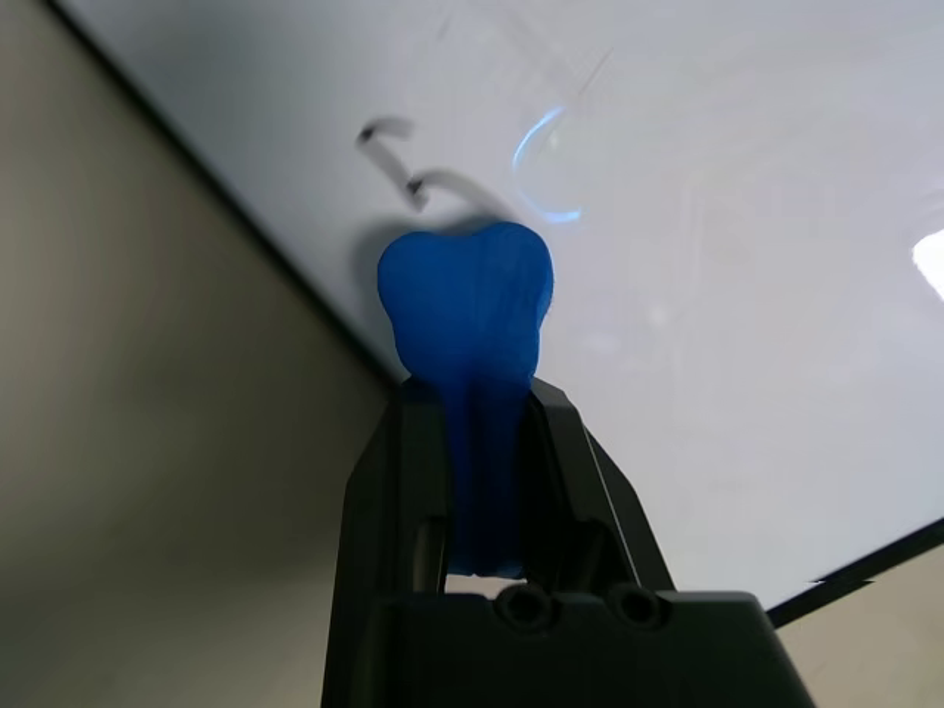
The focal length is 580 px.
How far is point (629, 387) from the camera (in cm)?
15.0
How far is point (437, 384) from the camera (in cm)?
11.8
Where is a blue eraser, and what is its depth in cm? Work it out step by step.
Position in the image: (466, 298)
Edge pixels: (465, 235), (465, 574)
Span in the image = 574 - 235 = 339 px
True span ~ 7.0 cm
Distance = focal length * true span / span in the image = 580 * 7.0 / 339 = 12.0 cm
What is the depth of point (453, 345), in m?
0.120
